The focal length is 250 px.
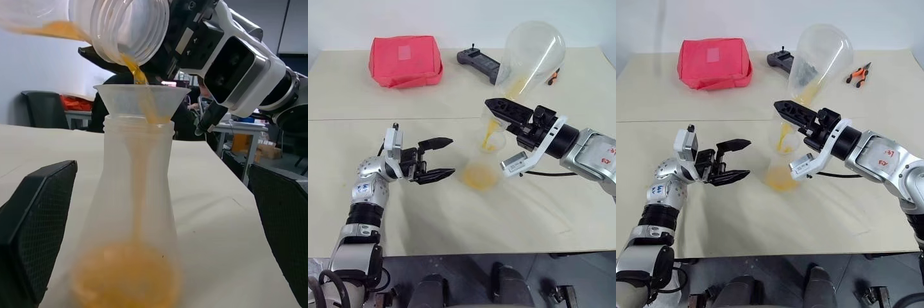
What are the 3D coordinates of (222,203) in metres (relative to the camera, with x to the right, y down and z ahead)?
(0.104, 0.076, 0.390)

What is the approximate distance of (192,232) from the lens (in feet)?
1.028

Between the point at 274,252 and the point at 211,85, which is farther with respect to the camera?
the point at 211,85

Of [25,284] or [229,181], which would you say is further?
[229,181]

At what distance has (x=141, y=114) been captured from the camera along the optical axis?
0.135 m

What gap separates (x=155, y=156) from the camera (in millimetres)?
146

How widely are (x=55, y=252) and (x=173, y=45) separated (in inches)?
6.55

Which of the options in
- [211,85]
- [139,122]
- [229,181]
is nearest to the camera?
[139,122]

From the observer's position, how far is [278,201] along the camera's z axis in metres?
0.081

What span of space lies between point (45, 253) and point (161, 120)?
0.090 metres

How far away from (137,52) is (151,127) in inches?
2.03

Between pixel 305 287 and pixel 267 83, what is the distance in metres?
0.149

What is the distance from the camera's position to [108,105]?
0.460 ft

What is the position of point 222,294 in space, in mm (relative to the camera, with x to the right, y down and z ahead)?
(60, 123, 221)

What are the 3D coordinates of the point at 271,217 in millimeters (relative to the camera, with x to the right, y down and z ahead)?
(39, 21, 84)

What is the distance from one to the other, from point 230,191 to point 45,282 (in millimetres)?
399

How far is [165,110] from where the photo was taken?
136 mm

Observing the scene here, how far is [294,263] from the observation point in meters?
0.072

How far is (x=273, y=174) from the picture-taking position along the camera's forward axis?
85mm

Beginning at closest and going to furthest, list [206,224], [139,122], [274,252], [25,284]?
1. [25,284]
2. [274,252]
3. [139,122]
4. [206,224]

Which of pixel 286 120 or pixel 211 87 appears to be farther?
pixel 286 120

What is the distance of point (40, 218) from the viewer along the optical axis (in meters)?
0.065

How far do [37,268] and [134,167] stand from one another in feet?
0.284
